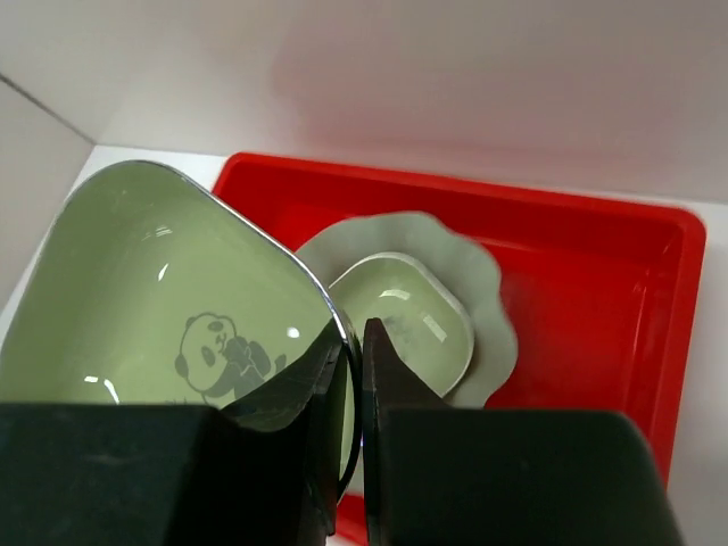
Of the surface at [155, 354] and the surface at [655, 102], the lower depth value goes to the surface at [155, 354].
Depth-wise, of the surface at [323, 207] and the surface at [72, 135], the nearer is the surface at [323, 207].
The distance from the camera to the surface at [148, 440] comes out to 0.03 m.
